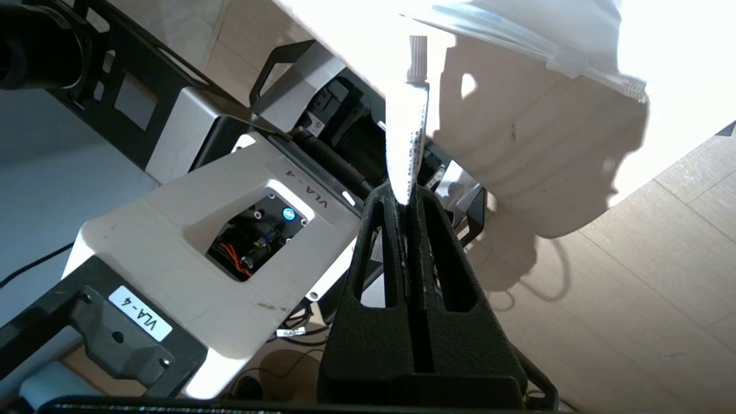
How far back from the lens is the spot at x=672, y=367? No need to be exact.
1.02 meters.
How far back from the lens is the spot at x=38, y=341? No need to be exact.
0.22 meters.
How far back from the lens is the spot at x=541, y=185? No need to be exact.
0.22 meters.
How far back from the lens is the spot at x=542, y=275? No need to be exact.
1.05 meters.
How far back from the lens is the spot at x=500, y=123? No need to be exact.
0.21 meters.
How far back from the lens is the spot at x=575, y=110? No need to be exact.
0.19 meters.
